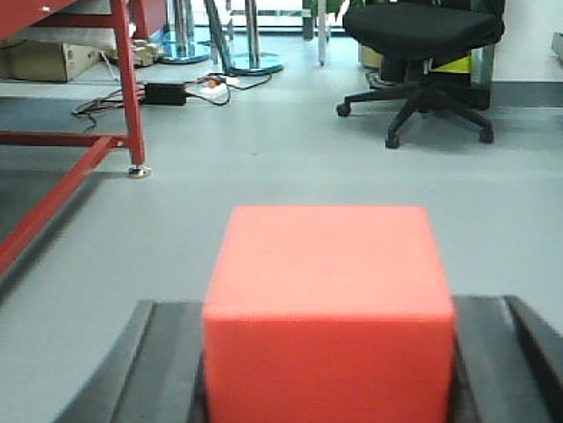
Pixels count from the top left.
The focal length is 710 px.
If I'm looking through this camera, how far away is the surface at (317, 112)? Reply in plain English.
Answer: The surface at (317, 112) sits 303.6 cm from the camera.
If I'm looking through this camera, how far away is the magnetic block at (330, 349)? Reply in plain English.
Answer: The magnetic block at (330, 349) sits 9.0 cm from the camera.
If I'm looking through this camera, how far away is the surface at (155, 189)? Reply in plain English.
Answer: The surface at (155, 189) sits 240.7 cm from the camera.
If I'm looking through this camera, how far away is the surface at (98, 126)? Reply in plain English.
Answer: The surface at (98, 126) sits 296.7 cm from the camera.
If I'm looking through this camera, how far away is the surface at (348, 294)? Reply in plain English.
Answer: The surface at (348, 294) sits 9.1 cm from the camera.
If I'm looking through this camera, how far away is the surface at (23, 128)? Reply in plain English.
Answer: The surface at (23, 128) sits 299.6 cm from the camera.
